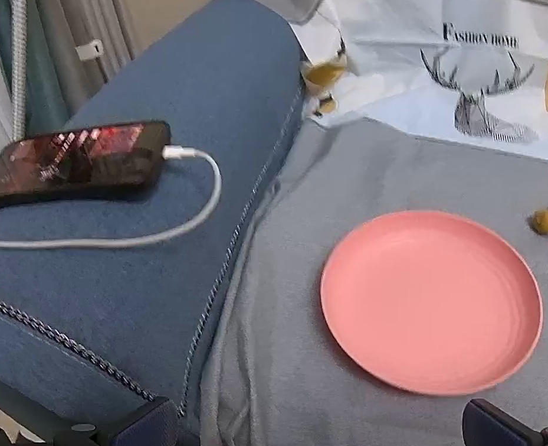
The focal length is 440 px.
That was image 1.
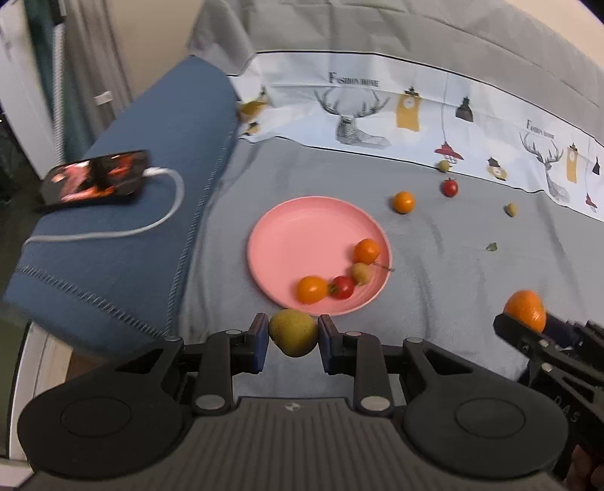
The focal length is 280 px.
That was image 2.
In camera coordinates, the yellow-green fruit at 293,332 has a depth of 129 millimetres.
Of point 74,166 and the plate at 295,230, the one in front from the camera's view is point 74,166.
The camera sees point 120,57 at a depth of 655 millimetres.
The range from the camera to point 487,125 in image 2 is 578 millimetres.
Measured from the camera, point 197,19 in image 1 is 575 millimetres away.
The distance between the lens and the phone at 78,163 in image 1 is 310 millimetres.
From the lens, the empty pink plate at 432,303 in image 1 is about 372 millimetres away.
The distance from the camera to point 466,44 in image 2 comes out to 460 millimetres.
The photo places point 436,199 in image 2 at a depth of 489 millimetres.
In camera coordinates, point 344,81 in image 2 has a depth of 583 millimetres.
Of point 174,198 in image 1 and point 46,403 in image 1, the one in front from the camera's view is point 46,403 in image 1.
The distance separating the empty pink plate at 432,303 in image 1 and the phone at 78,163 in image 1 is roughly 320 millimetres.
